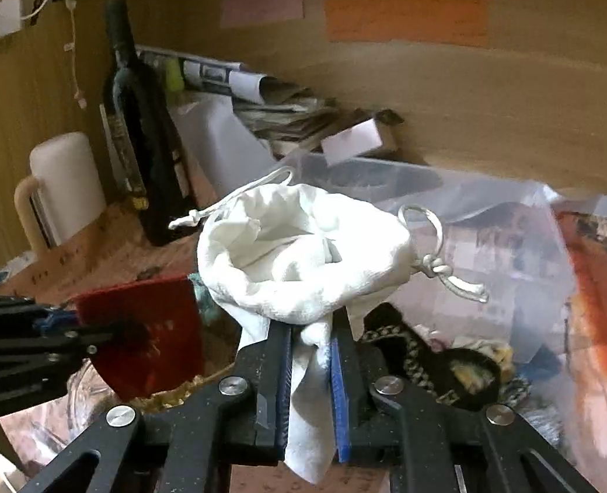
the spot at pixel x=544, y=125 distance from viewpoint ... 34 cm
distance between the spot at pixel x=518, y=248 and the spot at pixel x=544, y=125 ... 16 cm
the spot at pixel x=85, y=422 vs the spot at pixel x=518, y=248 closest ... the spot at pixel x=85, y=422
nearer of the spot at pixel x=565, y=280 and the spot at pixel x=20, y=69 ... the spot at pixel x=565, y=280
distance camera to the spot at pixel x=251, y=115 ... 39 cm
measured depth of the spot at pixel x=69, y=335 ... 15 cm
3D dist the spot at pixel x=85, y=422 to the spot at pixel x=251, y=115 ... 35 cm
